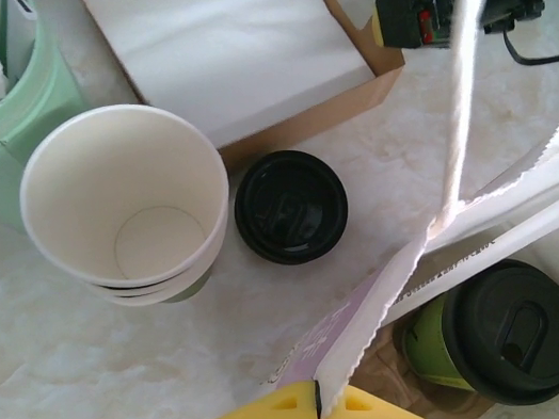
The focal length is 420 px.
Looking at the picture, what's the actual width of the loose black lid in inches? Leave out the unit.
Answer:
3.5
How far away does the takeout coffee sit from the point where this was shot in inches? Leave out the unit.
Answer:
9.2
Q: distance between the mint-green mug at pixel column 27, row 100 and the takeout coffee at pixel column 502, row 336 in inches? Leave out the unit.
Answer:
10.7
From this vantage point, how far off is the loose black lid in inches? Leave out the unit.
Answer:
13.6
